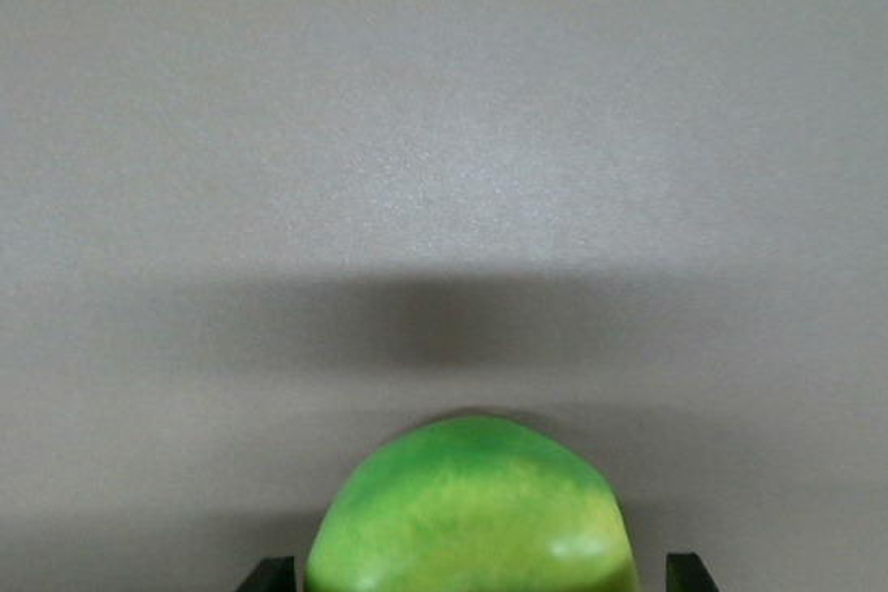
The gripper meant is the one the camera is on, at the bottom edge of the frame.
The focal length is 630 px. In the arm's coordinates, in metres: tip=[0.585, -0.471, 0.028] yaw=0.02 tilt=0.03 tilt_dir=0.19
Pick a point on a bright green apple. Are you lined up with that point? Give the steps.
Bright green apple: at (473, 586)
Spot straight below the gripper: (482, 566)
Gap right in the image ≈ -0.001 m
Gap up in the image ≈ 0.011 m (measured in the arm's xy plane; from this camera angle, the point appears below the landing spot)
Image right, in the arm's axes = (cos(yaw), sin(yaw)) = (cos(0.02), sin(0.02)) = (1.000, 0.020)
Image up, in the arm's axes = (-sin(yaw), cos(yaw)) = (-0.020, 1.000)
Move = gap right × image right + gap up × image up = -0.001 × (1.000, 0.020) + 0.011 × (-0.020, 1.000) = (-0.001, 0.011) m
Target = tip + move = (0.585, -0.471) + (-0.001, 0.011) = (0.584, -0.460) m
Length of the move = √((-0.001)² + 0.011²) = 0.011 m
Lined up (within 0.02 m)? 0.011 < 0.02, so yes
